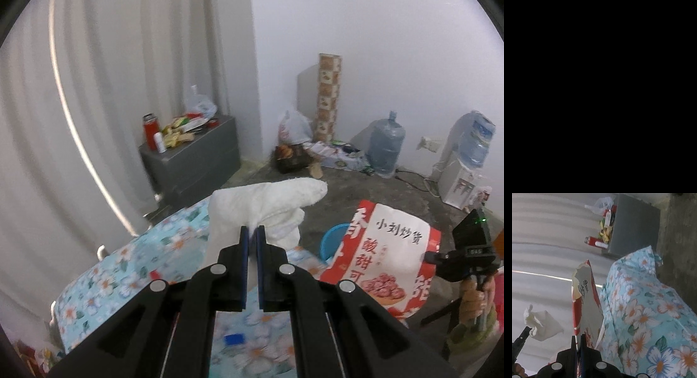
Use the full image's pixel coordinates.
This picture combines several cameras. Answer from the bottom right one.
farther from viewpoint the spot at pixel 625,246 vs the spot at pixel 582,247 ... The spot at pixel 582,247.
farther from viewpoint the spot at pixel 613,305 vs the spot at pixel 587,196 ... The spot at pixel 587,196.
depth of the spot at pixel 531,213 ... 42.1 inches.
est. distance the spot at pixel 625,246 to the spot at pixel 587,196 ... 27.4 inches.
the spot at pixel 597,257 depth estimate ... 47.9 inches.
